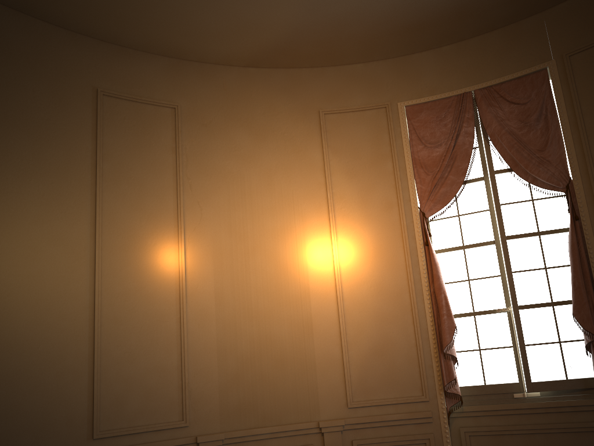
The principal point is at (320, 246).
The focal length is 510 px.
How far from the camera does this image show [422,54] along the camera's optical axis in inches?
200

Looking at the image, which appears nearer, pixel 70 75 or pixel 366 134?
pixel 70 75

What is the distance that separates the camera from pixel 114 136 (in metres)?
4.36

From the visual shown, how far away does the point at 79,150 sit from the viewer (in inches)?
163

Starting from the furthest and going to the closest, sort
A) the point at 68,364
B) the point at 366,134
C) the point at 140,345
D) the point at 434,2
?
the point at 366,134, the point at 434,2, the point at 140,345, the point at 68,364

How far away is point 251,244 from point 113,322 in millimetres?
1327

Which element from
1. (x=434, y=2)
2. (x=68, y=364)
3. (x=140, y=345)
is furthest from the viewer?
(x=434, y=2)

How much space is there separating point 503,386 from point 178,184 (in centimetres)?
333

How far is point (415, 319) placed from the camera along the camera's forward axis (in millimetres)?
4548

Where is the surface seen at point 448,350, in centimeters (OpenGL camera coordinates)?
(106, -86, -428)

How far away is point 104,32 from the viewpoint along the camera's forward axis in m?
4.39

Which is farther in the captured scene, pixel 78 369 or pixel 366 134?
pixel 366 134

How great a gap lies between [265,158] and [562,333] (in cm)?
304

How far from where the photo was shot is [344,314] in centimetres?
462

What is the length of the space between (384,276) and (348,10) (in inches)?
91.8

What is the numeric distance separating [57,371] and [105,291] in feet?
2.21

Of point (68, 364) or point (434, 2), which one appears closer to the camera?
point (68, 364)

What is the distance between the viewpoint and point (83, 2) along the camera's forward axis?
13.2 feet

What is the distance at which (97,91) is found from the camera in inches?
171

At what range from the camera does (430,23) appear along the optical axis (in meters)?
4.67

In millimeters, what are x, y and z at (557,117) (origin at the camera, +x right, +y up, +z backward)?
(2045, 1116, -4450)

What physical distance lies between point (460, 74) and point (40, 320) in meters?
4.17

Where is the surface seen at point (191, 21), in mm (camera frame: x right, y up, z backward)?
(-1093, 1908, -4356)
